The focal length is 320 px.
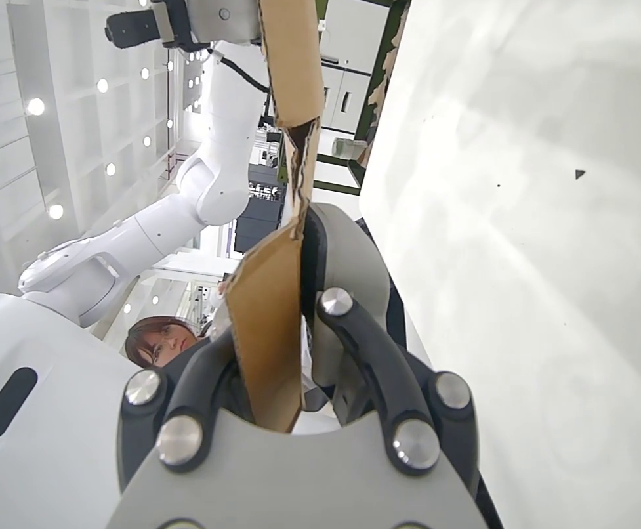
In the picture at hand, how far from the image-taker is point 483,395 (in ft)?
1.030

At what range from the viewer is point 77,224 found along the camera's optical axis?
4830 millimetres

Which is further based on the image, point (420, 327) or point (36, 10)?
point (36, 10)

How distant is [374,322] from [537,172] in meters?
0.258

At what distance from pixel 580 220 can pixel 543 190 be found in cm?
4.4

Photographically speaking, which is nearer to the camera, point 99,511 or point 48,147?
point 99,511

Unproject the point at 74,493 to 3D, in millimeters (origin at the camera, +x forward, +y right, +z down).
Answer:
(279, -226, 212)

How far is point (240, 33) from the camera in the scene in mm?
226

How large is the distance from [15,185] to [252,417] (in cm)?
560.7

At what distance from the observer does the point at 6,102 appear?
11.064 ft

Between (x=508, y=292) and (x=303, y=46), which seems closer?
(x=303, y=46)

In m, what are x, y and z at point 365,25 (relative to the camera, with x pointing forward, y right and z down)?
(0.968, 0.150, -0.815)

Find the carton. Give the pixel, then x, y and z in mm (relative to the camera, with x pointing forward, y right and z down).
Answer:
(268, 312), at (87, -15, 13)

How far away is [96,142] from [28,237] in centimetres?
188.8

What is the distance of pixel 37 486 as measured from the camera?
264 millimetres

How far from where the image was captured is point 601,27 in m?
0.193

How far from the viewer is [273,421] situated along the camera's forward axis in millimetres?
96

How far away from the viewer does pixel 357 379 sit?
3.40 inches
